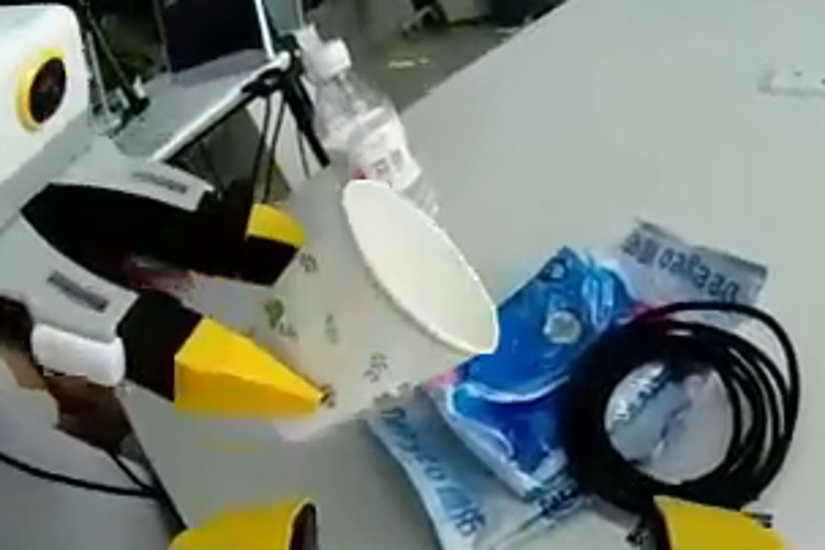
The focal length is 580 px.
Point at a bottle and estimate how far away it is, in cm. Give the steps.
Pixel: (360, 129)
Edge pixels: (327, 146), (393, 109)
Size in the image = √((393 − 327)² + (146 − 109)²) = 76 px
Actual size ≈ 5.3 cm
Distance = focal length × actual size / size in the image = 580 × 5.3 / 76 = 40.4 cm
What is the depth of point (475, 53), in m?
3.472
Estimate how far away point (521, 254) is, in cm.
40.3
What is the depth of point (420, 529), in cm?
25.4
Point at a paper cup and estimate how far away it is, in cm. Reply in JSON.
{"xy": [377, 309], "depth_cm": 16.5}
